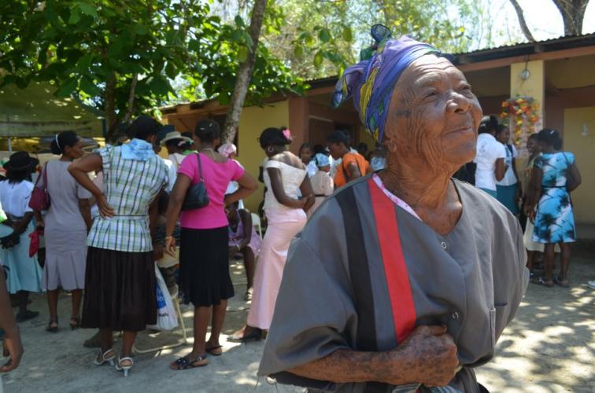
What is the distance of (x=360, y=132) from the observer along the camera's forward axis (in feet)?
44.8

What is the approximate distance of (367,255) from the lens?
1236mm

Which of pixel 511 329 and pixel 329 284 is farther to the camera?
pixel 511 329

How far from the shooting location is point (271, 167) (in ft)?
14.6

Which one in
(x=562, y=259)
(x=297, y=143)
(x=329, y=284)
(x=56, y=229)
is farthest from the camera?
(x=297, y=143)

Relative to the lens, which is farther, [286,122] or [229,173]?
[286,122]

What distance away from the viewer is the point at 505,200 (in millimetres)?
7160

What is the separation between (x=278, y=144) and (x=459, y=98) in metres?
3.36

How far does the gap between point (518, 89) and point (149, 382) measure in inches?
279

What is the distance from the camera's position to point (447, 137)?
1.28 meters

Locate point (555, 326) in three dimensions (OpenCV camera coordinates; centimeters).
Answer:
(248, 126, 475)

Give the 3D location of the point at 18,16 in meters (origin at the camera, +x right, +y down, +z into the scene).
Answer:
(-3.51, -2.27, 6.20)

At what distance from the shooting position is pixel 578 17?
12.5 meters

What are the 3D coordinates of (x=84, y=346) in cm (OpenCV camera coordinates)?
(-192, 135, 445)

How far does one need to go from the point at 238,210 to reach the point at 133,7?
3.31m

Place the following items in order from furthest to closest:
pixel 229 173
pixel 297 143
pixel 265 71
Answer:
1. pixel 297 143
2. pixel 265 71
3. pixel 229 173

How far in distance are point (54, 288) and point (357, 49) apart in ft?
58.9

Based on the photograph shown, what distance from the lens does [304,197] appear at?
462 cm

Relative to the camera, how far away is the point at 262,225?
10.3 meters

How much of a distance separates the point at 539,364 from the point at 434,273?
3.31 metres

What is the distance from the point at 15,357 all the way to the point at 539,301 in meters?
5.32

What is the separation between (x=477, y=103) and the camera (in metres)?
1.33

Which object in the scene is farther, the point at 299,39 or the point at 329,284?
the point at 299,39
